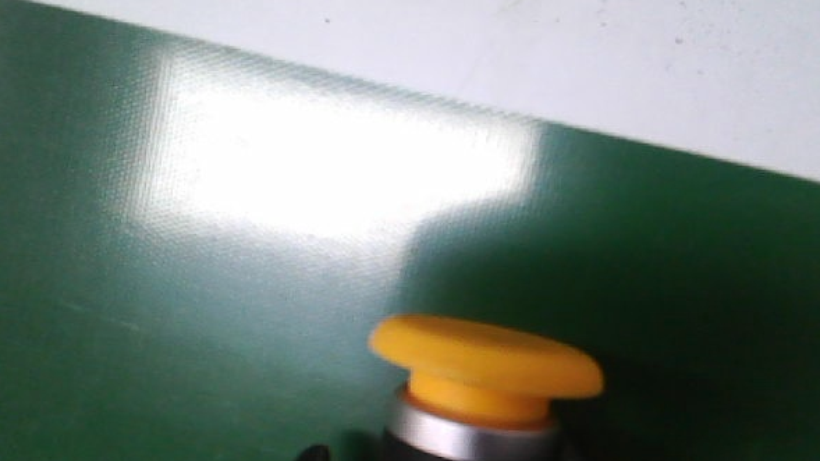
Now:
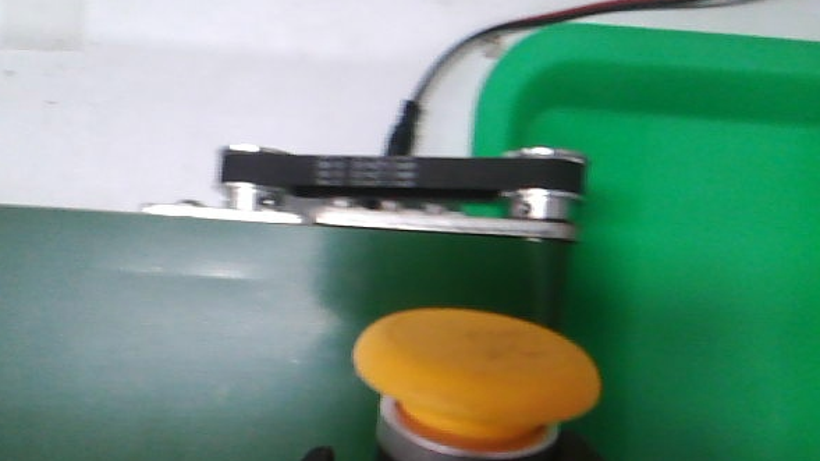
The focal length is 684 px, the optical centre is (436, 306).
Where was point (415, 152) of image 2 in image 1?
out of view
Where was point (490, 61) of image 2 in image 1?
out of view
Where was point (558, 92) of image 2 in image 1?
out of view
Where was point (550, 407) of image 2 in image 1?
moved
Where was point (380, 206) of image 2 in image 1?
out of view
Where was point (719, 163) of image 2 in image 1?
out of view
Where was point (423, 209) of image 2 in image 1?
out of view
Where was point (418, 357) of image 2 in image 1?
moved
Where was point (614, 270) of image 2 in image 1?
out of view
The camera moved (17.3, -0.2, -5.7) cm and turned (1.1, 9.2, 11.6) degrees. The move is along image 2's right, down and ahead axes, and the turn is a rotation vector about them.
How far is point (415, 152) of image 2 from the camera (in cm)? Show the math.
Match in image 1: out of view, so can't triangulate
Depth ~ 26.7 cm
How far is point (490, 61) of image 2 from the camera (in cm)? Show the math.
Match in image 1: out of view, so can't triangulate
Depth ~ 27.1 cm
